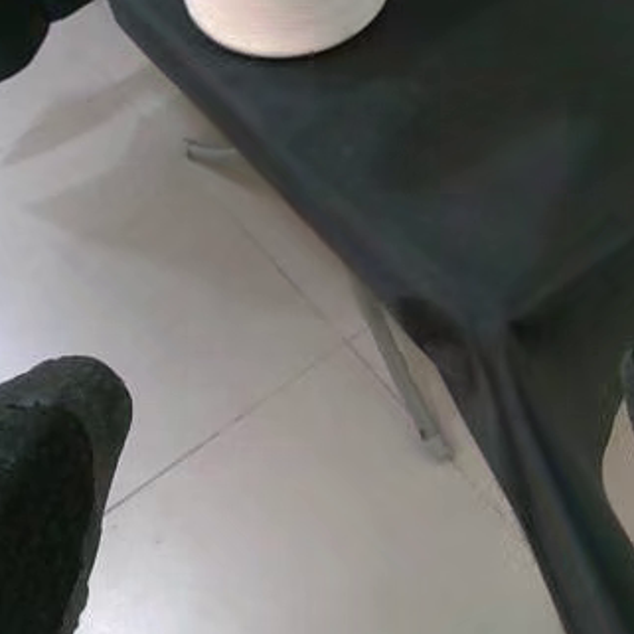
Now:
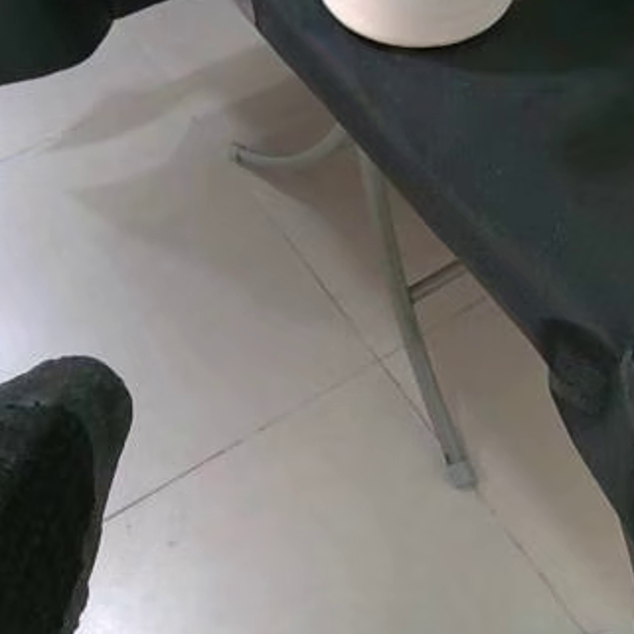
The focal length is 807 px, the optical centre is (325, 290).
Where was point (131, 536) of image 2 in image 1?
[118, 536]
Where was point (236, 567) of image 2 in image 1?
[222, 560]
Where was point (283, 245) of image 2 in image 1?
[243, 236]
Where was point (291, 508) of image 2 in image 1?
[271, 497]
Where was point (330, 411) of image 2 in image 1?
[303, 397]
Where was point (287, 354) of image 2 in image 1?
[255, 344]
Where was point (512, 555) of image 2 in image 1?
[492, 522]
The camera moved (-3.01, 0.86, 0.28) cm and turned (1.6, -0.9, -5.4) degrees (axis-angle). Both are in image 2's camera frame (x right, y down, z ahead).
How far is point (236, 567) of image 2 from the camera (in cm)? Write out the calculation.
Match in image 1: (222, 560)
Lens distortion: small
Corrected for the turn = (222, 560) rotated by (-1.6, 0.9, 5.4) degrees = (208, 574)
Parallax in x = 208 - 236 = -28 px
Pixels from centre = 208 - 325 = -117 px
Depth = (focal length · move right - pixels from centre · move ahead) / parallax = (807 · (-3.01) - (-117) · 0.28) / (-28) = (-2429.07 - (-32.76)) / (-28) = -2396.31 / (-28) = 85.6 cm
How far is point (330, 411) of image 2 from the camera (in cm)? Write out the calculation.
Match in image 1: (303, 397)
Lens distortion: small
Corrected for the turn = (303, 397) rotated by (-1.6, 0.9, 5.4) degrees = (305, 418)
Parallax in x = 305 - 330 = -25 px
Pixels from centre = 305 - 325 = -20 px
Depth = (focal length · move right - pixels from centre · move ahead) / parallax = (807 · (-3.01) - (-20) · 0.28) / (-25) = (-2429.07 - (-5.6)) / (-25) = -2423.47 / (-25) = 96.9 cm
